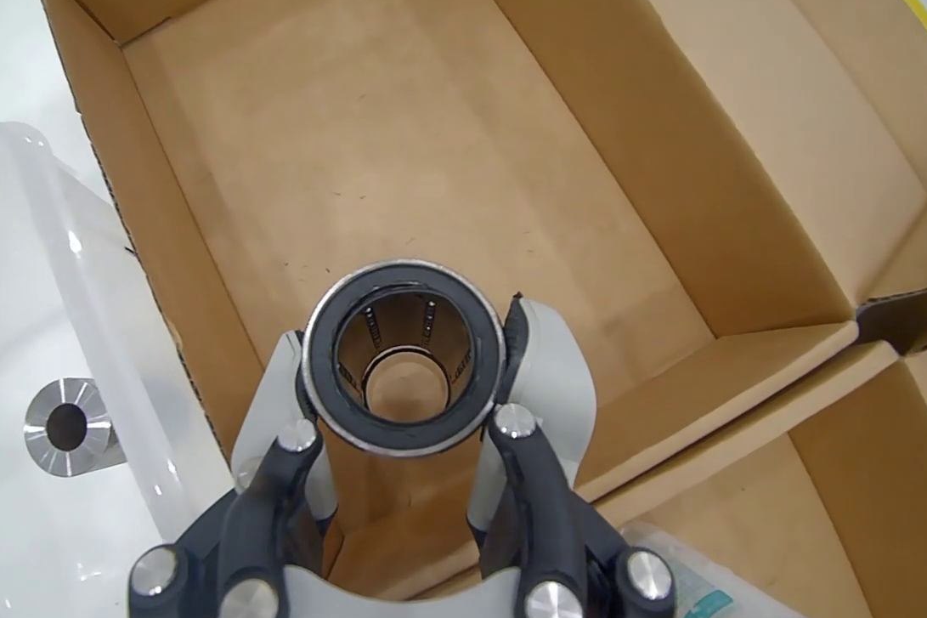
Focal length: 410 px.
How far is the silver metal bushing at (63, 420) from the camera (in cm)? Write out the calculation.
True size ≈ 3.8 cm
Endpoints: (50, 382), (83, 472)
Size in the image = sqrt((83 - 50)^2 + (472 - 382)^2) = 96 px
Distance = focal length * true size / size in the image = 410 * 3.8 / 96 = 16.2 cm
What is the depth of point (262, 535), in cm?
6.7
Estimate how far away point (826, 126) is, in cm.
16.1
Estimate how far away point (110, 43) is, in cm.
21.4
